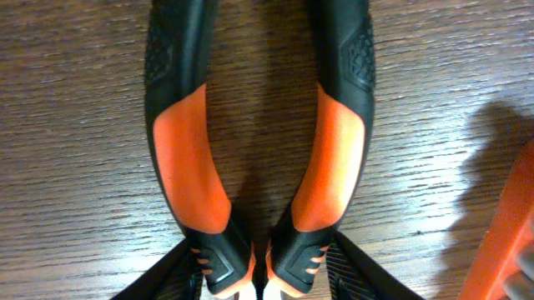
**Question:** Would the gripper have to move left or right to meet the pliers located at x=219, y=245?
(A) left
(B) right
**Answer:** (A)

